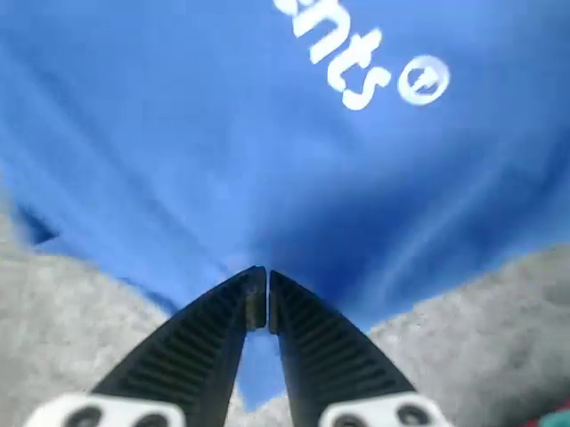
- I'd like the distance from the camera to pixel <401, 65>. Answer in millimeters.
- 134 mm
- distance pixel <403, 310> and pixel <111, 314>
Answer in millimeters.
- 121 mm
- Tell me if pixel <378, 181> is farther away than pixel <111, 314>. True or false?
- False
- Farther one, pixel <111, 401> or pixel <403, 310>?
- Pixel <403, 310>
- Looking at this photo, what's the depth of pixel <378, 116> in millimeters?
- 133 mm
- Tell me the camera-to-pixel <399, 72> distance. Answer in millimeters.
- 135 mm
